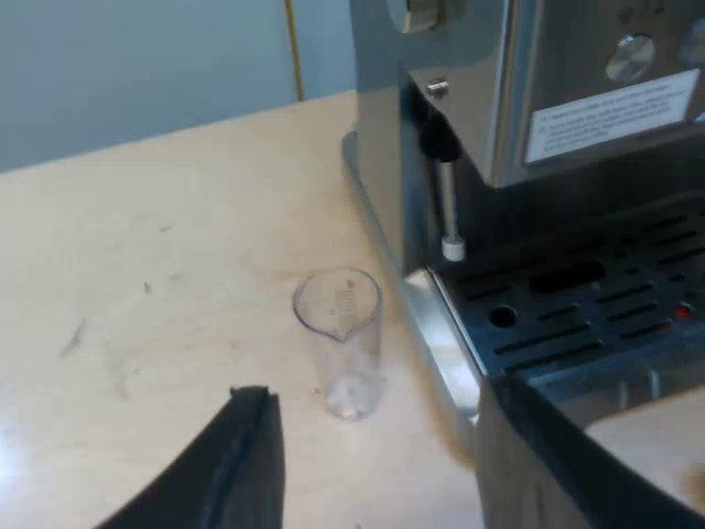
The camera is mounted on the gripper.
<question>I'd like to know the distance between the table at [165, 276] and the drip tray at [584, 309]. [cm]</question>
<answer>33.2</answer>
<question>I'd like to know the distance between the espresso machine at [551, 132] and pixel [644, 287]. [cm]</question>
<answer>23.0</answer>
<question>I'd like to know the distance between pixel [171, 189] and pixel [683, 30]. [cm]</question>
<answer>48.6</answer>
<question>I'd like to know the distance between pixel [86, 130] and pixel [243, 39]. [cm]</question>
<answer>27.8</answer>
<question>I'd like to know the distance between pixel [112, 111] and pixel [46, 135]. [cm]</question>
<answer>10.3</answer>
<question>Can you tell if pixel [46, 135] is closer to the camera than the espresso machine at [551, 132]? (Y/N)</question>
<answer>N</answer>
